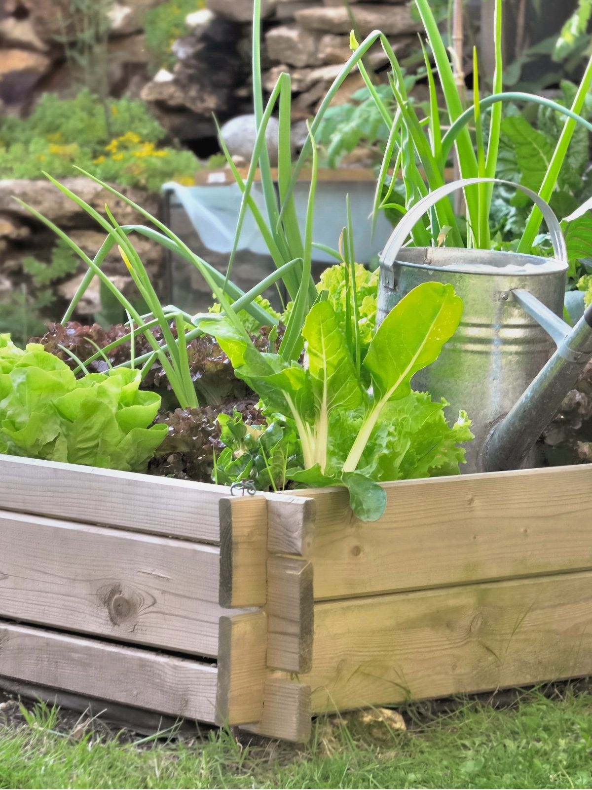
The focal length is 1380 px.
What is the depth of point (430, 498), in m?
1.529
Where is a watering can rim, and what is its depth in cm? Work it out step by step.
Location: (483, 253)
Edge pixels: (381, 256), (568, 267)
Size in the image = sqrt((568 - 381)**2 + (267 - 256)**2) = 187 px
Actual size ~ 23.3 cm
Depth = focal length * actual size / size in the image = 1380 * 23.3 / 187 = 171.9 cm
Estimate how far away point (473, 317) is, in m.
1.649
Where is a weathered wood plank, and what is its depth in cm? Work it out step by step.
Location: (290, 614)
Edge pixels: (288, 557), (292, 671)
Size in the image = sqrt((292 - 288)**2 + (671 - 557)**2) = 114 px
Actual size ~ 12.0 cm
Depth = focal length * actual size / size in the image = 1380 * 12.0 / 114 = 145.3 cm
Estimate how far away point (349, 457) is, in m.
1.508
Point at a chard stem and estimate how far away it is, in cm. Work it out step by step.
Location: (363, 436)
Edge pixels: (347, 471), (383, 397)
Size in the image = sqrt((383 - 347)**2 + (471 - 397)**2) = 82 px
Actual size ~ 8.9 cm
Depth = focal length * actual size / size in the image = 1380 * 8.9 / 82 = 149.8 cm
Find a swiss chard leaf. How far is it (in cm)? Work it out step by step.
Location: (411, 338)
Edge pixels: (375, 397), (449, 286)
Size in the image = sqrt((449 - 375)**2 + (397 - 286)**2) = 133 px
Actual size ~ 14.0 cm
Depth = focal length * actual size / size in the image = 1380 * 14.0 / 133 = 145.3 cm
